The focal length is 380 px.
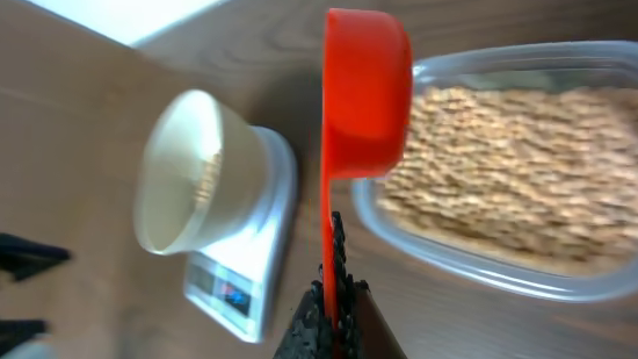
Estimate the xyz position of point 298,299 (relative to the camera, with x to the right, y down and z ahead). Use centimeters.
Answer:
(-1.9, 11.5, 36.1)

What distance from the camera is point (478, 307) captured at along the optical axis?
0.244m

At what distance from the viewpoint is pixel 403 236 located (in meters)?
0.219

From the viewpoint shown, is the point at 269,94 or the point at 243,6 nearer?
the point at 269,94

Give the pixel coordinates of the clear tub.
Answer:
(608, 284)

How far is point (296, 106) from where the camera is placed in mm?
433

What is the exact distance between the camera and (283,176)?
384mm

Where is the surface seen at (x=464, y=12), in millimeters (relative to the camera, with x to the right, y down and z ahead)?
(119, -136, 304)

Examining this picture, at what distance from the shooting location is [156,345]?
53.8 centimetres

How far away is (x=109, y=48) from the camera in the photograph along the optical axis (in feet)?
3.326

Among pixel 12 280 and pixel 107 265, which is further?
pixel 107 265

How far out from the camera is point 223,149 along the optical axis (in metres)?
0.327

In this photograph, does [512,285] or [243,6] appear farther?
[243,6]

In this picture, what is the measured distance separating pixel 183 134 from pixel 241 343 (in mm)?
244

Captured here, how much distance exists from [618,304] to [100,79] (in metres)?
1.145

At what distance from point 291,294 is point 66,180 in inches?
34.19

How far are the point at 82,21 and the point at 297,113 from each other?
830 millimetres

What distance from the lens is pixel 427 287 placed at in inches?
10.72
